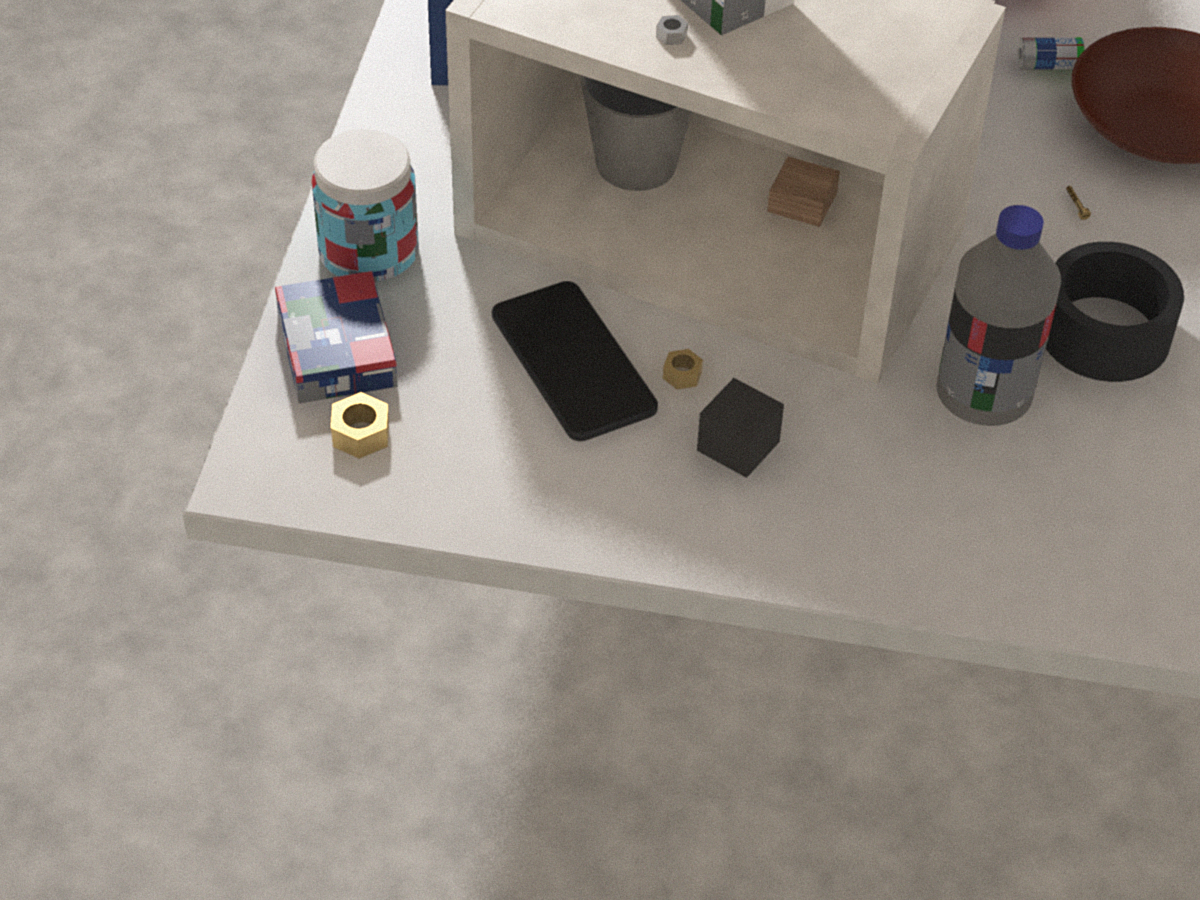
What depth does the camera see the block seen at (803,191) at?
5.7 feet.
Can you tell how far the box seen at (336,337) is from the camera?
It's 5.4 feet away.
Depth order question: does the point at (278,248) come after the point at (249,628) going away from the camera? (Y/N)
Y.
Report the depth value at the point at (302,687).
Approximately 8.1 feet.
What's the camera's distance to the point at (578,146)?
Close to 5.9 feet.
